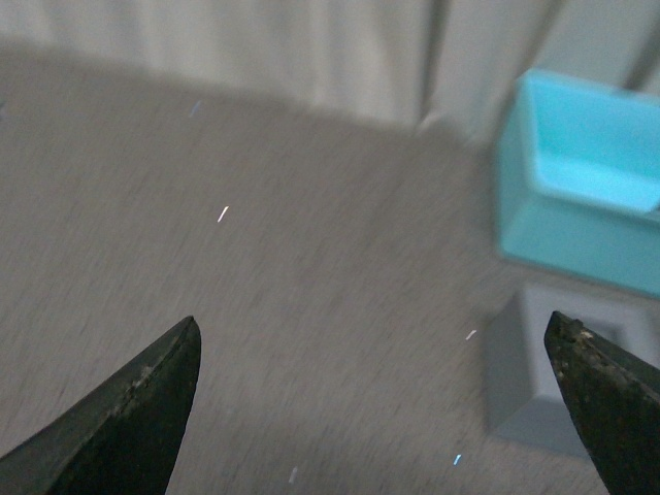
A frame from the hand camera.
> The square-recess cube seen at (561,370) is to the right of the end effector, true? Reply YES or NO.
YES.
